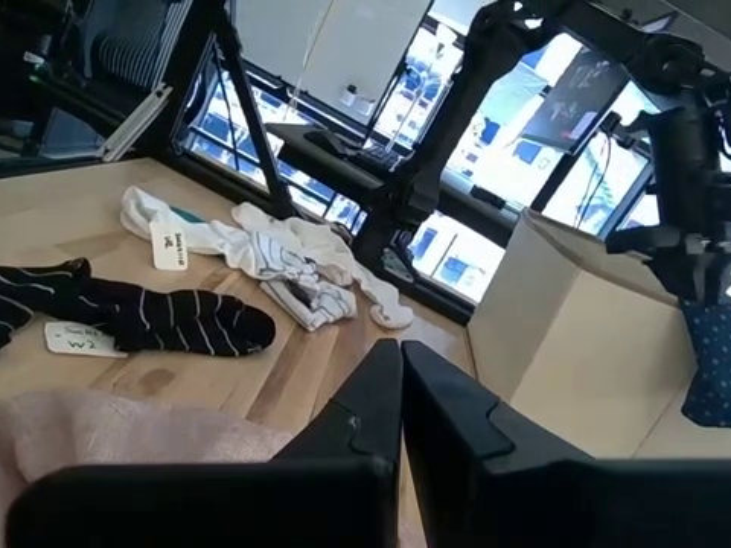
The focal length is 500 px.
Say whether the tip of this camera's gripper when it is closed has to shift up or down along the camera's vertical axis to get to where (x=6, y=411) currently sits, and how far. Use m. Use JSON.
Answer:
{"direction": "down", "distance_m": 0.056}

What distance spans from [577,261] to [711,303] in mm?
130

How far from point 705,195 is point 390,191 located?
15.48 inches

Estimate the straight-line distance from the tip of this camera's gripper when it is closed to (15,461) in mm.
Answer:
238

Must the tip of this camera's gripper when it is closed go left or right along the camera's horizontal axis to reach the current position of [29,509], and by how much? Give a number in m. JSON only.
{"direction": "left", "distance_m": 0.034}

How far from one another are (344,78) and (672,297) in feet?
10.719

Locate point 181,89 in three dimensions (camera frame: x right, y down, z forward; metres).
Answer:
(-0.266, -0.268, 0.711)

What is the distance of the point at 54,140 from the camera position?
103.17 inches

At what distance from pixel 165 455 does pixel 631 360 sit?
15.84 inches

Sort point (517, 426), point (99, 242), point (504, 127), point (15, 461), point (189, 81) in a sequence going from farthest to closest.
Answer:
point (504, 127) → point (189, 81) → point (99, 242) → point (15, 461) → point (517, 426)

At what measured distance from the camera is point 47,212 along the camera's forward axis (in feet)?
1.501

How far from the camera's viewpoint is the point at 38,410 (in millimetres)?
272

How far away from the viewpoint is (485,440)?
6.3 centimetres

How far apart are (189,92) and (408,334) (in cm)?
46.8

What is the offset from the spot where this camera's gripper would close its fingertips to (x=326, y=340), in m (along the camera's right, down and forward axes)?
(-0.050, 0.050, 0.407)

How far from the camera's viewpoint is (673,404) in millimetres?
464

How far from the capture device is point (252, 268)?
1.801 ft

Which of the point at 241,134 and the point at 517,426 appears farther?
the point at 241,134

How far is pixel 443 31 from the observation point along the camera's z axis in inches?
126.15

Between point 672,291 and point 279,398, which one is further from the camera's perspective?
point 672,291

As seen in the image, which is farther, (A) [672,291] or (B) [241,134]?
(B) [241,134]

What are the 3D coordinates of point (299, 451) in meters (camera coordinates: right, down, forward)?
(-0.008, 0.022, 0.060)

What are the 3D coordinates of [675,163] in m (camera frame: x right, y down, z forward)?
(0.294, -0.105, 0.467)

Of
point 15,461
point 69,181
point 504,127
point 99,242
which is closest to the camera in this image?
point 15,461

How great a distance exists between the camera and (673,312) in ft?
1.433

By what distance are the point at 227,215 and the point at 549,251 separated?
0.431 meters

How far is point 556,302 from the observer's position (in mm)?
477
